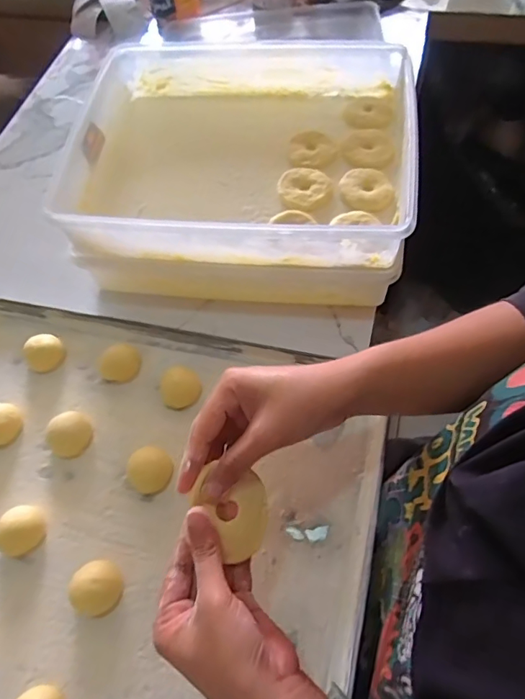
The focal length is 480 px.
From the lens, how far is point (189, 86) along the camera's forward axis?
61.6cm

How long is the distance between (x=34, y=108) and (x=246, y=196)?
462 millimetres

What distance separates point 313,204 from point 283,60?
0.678 ft

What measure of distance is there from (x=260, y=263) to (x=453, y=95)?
32.87 inches

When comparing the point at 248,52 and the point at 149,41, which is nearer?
the point at 248,52

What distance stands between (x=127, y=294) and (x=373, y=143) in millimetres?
332

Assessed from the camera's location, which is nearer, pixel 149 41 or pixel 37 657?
pixel 37 657

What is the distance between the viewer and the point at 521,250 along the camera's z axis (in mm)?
945

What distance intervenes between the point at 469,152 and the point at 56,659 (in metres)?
1.102

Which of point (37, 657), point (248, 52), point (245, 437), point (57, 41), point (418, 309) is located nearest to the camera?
point (245, 437)

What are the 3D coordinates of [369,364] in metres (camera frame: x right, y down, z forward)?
(0.074, 0.010, 0.336)

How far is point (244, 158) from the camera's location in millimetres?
570

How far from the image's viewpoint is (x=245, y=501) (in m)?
0.338

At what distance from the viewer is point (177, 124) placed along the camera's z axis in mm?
610

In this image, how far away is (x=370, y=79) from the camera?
1.898ft

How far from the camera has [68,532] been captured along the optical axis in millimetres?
453

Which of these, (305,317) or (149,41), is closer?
(305,317)

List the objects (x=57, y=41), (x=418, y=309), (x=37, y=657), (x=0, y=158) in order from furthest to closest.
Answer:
1. (x=418, y=309)
2. (x=57, y=41)
3. (x=0, y=158)
4. (x=37, y=657)

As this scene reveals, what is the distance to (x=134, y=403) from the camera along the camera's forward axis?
1.667ft

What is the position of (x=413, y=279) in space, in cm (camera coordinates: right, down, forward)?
(41.5, -19.2, 133.3)

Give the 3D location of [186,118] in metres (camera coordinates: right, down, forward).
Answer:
(-0.096, -0.292, 0.615)

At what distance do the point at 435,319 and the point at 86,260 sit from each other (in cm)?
114.6

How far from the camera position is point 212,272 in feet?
1.694
